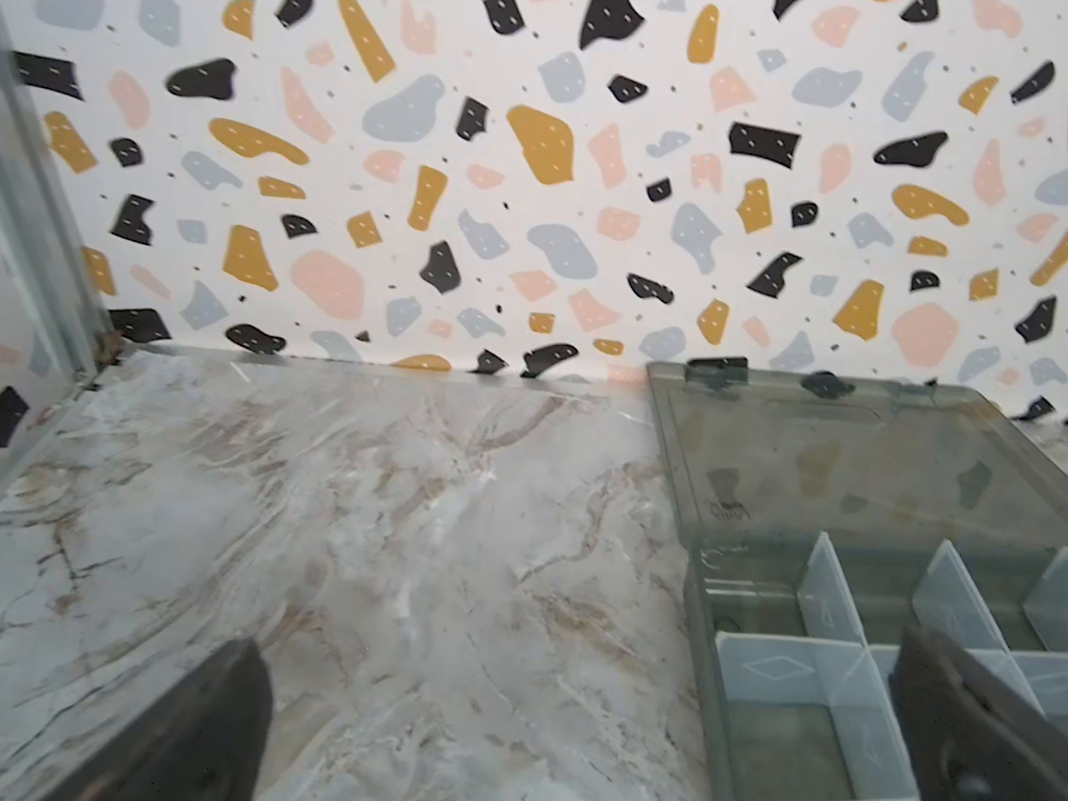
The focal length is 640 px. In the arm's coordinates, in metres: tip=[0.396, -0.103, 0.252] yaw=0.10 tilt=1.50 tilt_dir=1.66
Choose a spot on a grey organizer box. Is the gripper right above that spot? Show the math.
Grey organizer box: pixel (839, 550)
Where the gripper would land: below the picture
Gap right in the picture ≈ 0.167 m
Gap up in the picture ≈ 0.192 m
Picture right, in the arm's axes = (cos(yaw), sin(yaw)) = (cos(0.10), sin(0.10)) = (0.995, 0.100)
Picture up, in the arm's axes = (-sin(yaw), cos(yaw)) = (-0.100, 0.995)
Move = gap right × picture right + gap up × picture up = 0.167 × (0.995, 0.100) + 0.192 × (-0.100, 0.995) = (0.147, 0.208) m
Target = tip + move = (0.396, -0.103) + (0.147, 0.208) = (0.543, 0.105) m
Length of the move = √(0.147² + 0.208²) = 0.255 m
Lined up (within 0.02 m)? 0.255 ≥ 0.02, so no
